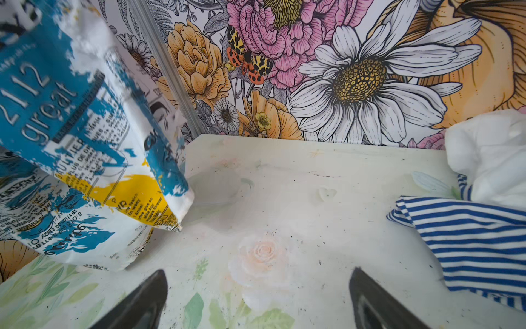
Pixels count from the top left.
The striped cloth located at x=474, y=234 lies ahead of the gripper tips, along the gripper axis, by 74 mm.
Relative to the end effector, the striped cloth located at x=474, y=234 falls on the right.
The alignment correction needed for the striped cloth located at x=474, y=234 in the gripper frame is 216 mm right and 45 mm down.
